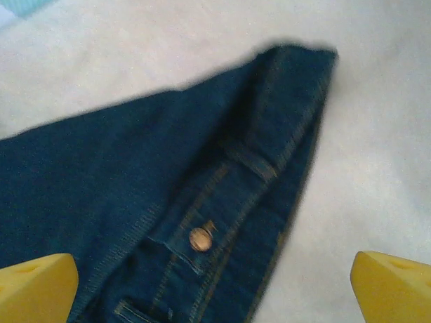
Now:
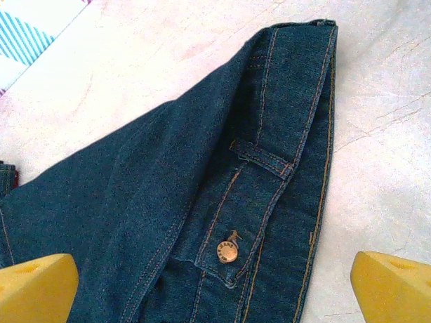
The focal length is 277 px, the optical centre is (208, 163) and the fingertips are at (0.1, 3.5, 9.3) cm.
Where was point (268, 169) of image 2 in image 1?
[253, 169]
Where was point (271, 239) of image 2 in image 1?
[242, 233]
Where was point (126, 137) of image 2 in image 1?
[120, 115]
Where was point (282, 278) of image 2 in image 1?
[246, 271]
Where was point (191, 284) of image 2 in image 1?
[160, 265]
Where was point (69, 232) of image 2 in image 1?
[45, 197]
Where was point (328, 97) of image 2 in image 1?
[316, 116]
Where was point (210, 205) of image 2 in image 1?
[192, 193]
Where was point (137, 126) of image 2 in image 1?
[134, 107]
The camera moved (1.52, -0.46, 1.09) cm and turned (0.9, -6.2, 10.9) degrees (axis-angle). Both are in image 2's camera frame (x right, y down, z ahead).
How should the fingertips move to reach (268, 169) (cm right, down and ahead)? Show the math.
In image 1: (253, 169)
Lens distortion: small
Without the rotation = (253, 169) rotated by (-0.9, 6.2, -10.9) degrees = (285, 162)
Disparity in x = 285 - 268 = 17 px
Pixels from centre = 285 - 208 = 77 px
Depth = (focal length * move right - pixels from centre * move ahead) / disparity = (277 * 1.52 - 77 * 1.09) / 17 = (421.04 - 83.93) / 17 = 337.11 / 17 = 19.8 cm
Right of the camera = (x - centre x) * depth / focal length = (268 - 208) * 19.8 / 277 = 4.3 cm
Down from the camera = (y - centre y) * depth / focal length = (169 - 163) * 19.8 / 277 = 0.4 cm
Offset = (right, down, depth) - fingertips = (4.3, 0.4, 19.8) - (0.1, 3.5, 9.3) = (4.2, -3.1, 10.5) cm
Between the fingers? no
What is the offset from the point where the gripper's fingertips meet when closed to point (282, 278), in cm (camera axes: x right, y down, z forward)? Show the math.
In image 1: (246, 271)
Lens distortion: small
Without the rotation = (246, 271) rotated by (-0.9, 6.2, -10.9) degrees = (298, 266)
Disparity in x = 298 - 282 = 16 px
Pixels from centre = 298 - 208 = 90 px
Depth = (focal length * move right - pixels from centre * move ahead) / disparity = (277 * 1.52 - 90 * 1.09) / 16 = (421.04 - 98.1) / 16 = 322.94 / 16 = 20.2 cm
Right of the camera = (x - centre x) * depth / focal length = (282 - 208) * 20.2 / 277 = 5.4 cm
Down from the camera = (y - centre y) * depth / focal length = (278 - 163) * 20.2 / 277 = 8.4 cm
Offset = (right, down, depth) - fingertips = (5.4, 8.4, 20.2) - (0.1, 3.5, 9.3) = (5.3, 4.9, 10.9) cm
Between the fingers? no
